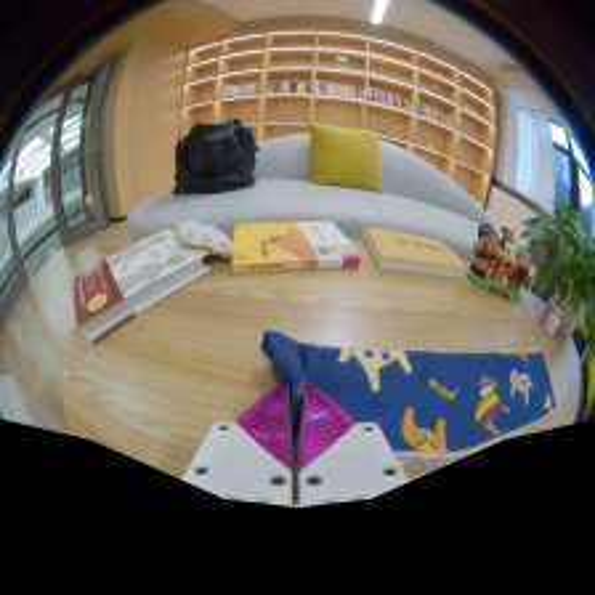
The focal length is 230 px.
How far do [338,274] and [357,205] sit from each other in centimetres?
62.2

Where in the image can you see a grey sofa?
[293, 181]

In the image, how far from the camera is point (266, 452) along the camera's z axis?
0.256ft

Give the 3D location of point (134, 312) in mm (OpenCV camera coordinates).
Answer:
(-214, 20, 248)

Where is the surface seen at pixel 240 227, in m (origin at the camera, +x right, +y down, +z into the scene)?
(-0.112, -0.136, 0.432)

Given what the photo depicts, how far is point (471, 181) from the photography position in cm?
214.2

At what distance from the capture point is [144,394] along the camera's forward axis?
0.17m

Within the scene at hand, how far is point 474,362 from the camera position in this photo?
0.21 metres

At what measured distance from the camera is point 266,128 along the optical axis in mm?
2167

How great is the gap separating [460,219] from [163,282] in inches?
56.48

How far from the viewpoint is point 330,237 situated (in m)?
0.41

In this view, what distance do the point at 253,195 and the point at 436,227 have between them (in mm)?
762

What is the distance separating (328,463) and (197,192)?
1032 millimetres

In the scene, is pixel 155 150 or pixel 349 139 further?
pixel 155 150

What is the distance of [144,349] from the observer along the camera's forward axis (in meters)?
0.22

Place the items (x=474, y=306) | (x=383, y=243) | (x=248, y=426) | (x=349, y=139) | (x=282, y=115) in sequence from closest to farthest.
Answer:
(x=248, y=426) → (x=474, y=306) → (x=383, y=243) → (x=349, y=139) → (x=282, y=115)

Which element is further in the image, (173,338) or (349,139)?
(349,139)

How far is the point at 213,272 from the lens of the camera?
1.105 ft
